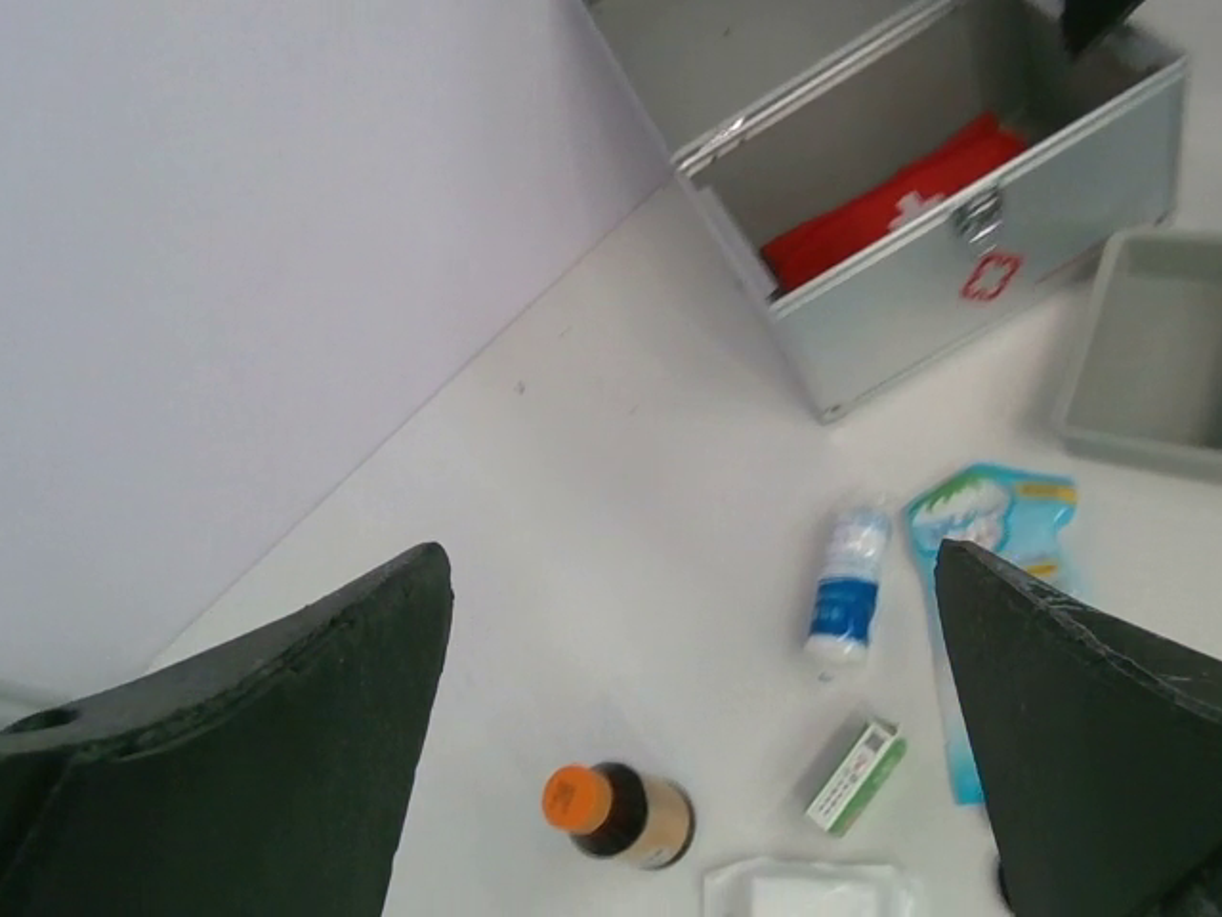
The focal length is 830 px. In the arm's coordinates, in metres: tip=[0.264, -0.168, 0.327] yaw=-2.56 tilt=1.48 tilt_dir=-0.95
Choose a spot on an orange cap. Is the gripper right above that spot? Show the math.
Orange cap: at (577, 793)
Going straight down, the gripper lands at: (954, 839)
Offset right in the picture ≈ -0.150 m
Offset up in the picture ≈ 0.015 m
Picture right, in the arm's axes = (cos(yaw), sin(yaw)) = (cos(-2.56), sin(-2.56)) = (-0.836, -0.549)
Picture up, in the arm's axes = (-sin(yaw), cos(yaw)) = (0.549, -0.836)
Move = offset right × picture right + offset up × picture up = -0.150 × (-0.836, -0.549) + 0.015 × (0.549, -0.836) = (0.134, 0.070) m
New position = tip + move = (0.264, -0.168) + (0.134, 0.070) = (0.398, -0.098) m
Length of the move = √(0.134² + 0.070²) = 0.151 m
Lined up (within 0.02 m)? 0.151 ≥ 0.02, so no
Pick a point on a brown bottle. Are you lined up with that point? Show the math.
Brown bottle: at (623, 810)
Going straight down, the gripper lands at: (954, 839)
Offset right in the picture ≈ -0.139 m
Offset up in the picture ≈ 0.011 m
Picture right, in the arm's axes = (cos(yaw), sin(yaw)) = (cos(-2.56), sin(-2.56)) = (-0.836, -0.549)
Picture up, in the arm's axes = (-sin(yaw), cos(yaw)) = (0.549, -0.836)
Move = offset right × picture right + offset up × picture up = -0.139 × (-0.836, -0.549) + 0.011 × (0.549, -0.836) = (0.122, 0.067) m
New position = tip + move = (0.264, -0.168) + (0.122, 0.067) = (0.386, -0.101) m
Length of the move = √(0.122² + 0.067²) = 0.139 m
Lined up (within 0.02 m)? 0.139 ≥ 0.02, so no
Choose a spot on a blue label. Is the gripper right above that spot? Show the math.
Blue label: at (848, 597)
Going straight down, the gripper lands at: (954, 839)
Offset right in the picture ≈ -0.031 m
Offset up in the picture ≈ 0.117 m
Picture right, in the arm's axes = (cos(yaw), sin(yaw)) = (cos(-2.56), sin(-2.56)) = (-0.836, -0.549)
Picture up, in the arm's axes = (-sin(yaw), cos(yaw)) = (0.549, -0.836)
Move = offset right × picture right + offset up × picture up = -0.031 × (-0.836, -0.549) + 0.117 × (0.549, -0.836) = (0.090, -0.081) m
New position = tip + move = (0.264, -0.168) + (0.090, -0.081) = (0.354, -0.249) m
Length of the move = √(0.090² + (-0.081)²) = 0.121 m
Lined up (within 0.02 m)? 0.121 ≥ 0.02, so no
